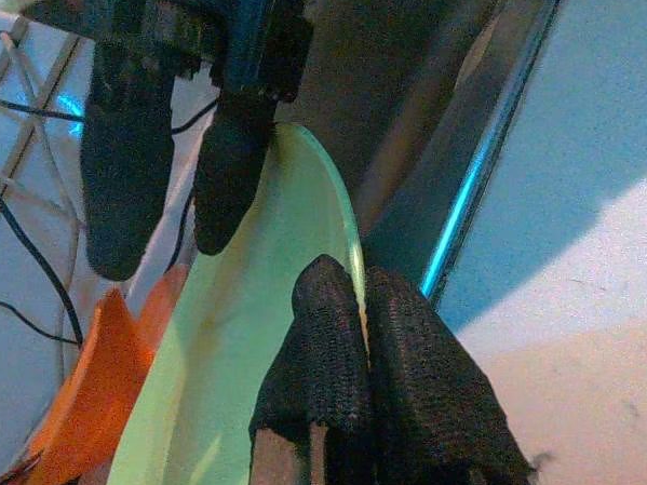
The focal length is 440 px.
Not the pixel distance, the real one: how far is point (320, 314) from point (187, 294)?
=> 20.3 cm
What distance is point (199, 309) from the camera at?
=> 24.2 cm
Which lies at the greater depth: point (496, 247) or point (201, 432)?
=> point (201, 432)
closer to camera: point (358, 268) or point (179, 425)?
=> point (358, 268)
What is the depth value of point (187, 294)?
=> 25.7 cm
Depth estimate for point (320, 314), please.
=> 7.1 cm
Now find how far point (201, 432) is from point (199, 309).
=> 6.8 cm
